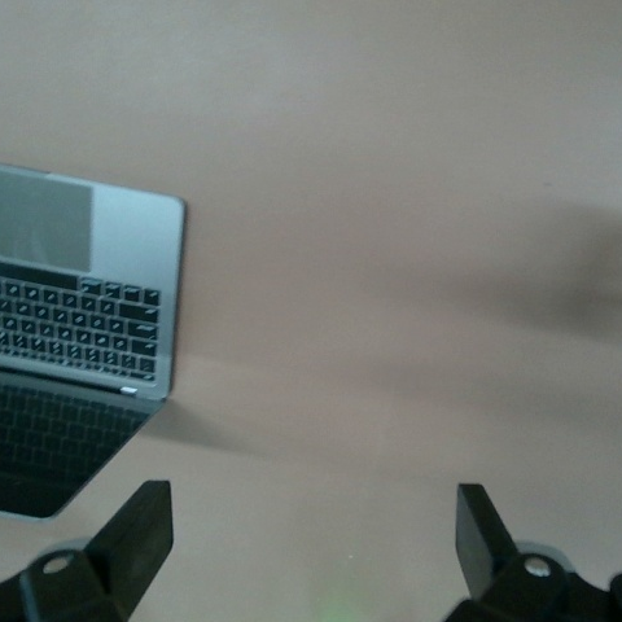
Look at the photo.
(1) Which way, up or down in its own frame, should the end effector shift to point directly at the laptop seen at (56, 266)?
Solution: up
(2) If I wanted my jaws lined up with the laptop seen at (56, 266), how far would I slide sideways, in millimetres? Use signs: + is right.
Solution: -272
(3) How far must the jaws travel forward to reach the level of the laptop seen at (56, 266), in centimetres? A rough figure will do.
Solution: 33
